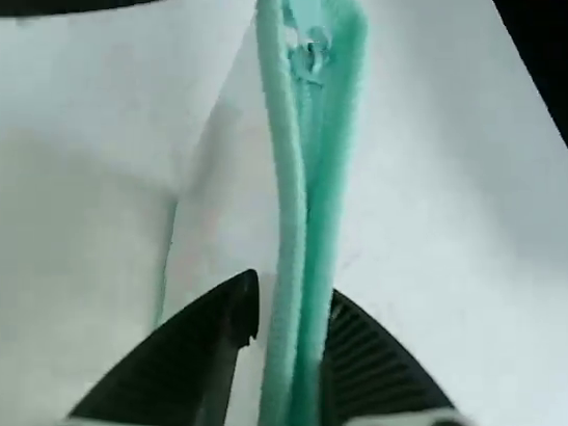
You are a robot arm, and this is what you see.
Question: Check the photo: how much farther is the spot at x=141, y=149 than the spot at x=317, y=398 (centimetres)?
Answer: 18.9 cm.

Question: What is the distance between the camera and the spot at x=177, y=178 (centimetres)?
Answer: 28.9 cm.

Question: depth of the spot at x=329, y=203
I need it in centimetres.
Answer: 10.5 cm.

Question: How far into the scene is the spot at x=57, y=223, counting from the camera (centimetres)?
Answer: 26.2 cm.

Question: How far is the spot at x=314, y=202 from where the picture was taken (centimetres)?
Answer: 10.6 cm.

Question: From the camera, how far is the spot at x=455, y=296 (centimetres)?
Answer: 34.5 cm.

